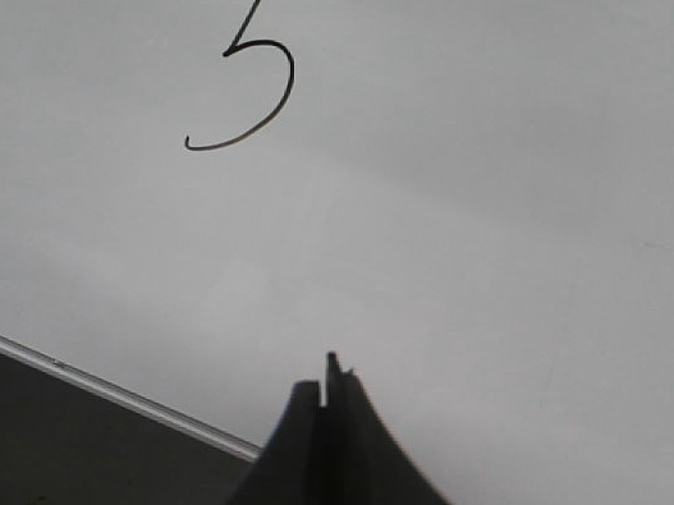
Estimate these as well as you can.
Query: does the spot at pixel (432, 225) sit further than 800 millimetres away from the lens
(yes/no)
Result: no
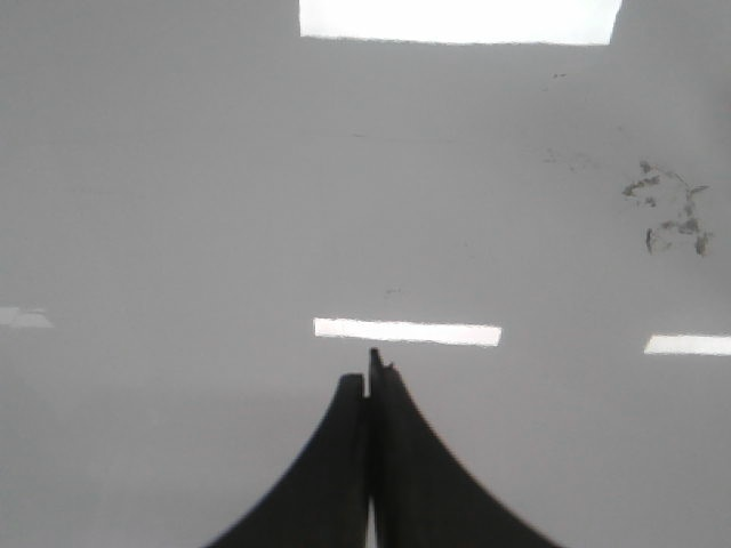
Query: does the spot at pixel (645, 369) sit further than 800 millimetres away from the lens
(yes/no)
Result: no
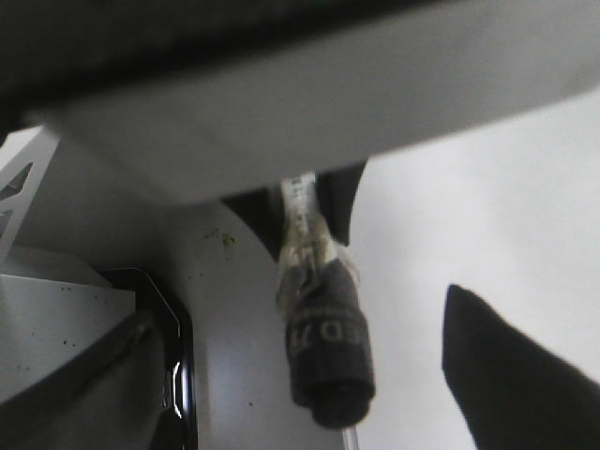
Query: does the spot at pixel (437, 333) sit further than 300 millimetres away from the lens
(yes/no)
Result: yes
